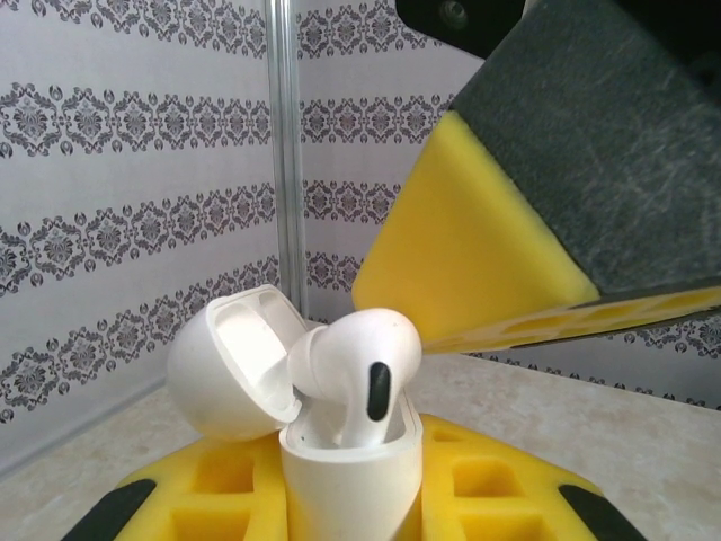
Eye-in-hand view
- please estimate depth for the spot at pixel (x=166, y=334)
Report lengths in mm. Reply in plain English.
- In camera coordinates, the spot at pixel (x=166, y=334) has a depth of 633 millimeters.
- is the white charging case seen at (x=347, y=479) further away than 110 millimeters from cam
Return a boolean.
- False
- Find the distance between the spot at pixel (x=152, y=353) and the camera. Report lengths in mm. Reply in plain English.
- The spot at pixel (x=152, y=353) has a depth from the camera of 613 millimeters.
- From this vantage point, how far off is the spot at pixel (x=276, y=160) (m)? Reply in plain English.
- The spot at pixel (x=276, y=160) is at a depth of 0.783 meters.
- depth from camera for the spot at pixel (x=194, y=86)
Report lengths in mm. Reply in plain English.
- The distance from the camera to the spot at pixel (x=194, y=86) is 613 millimeters.
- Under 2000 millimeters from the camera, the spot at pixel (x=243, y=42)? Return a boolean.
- True
